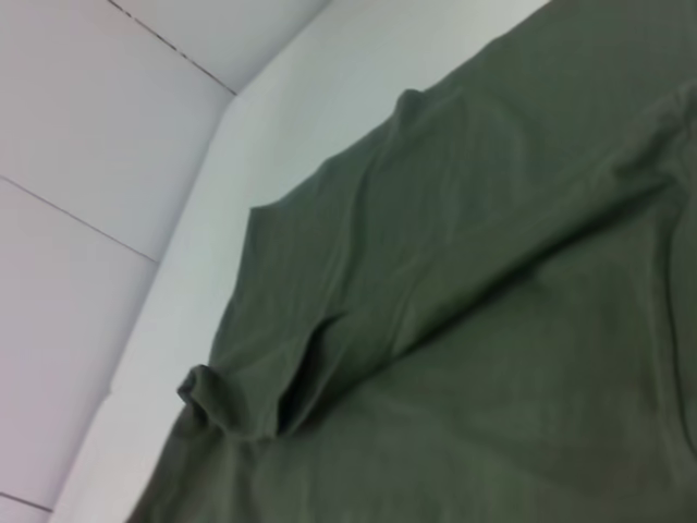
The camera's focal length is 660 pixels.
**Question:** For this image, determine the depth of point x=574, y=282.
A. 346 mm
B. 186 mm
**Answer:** A

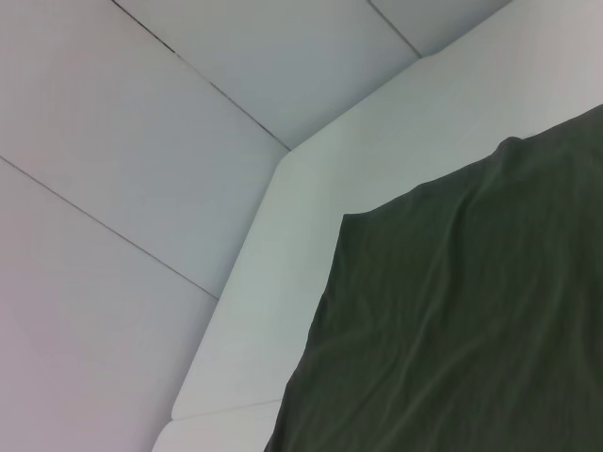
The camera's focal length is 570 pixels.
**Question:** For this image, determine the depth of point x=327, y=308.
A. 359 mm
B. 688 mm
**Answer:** B

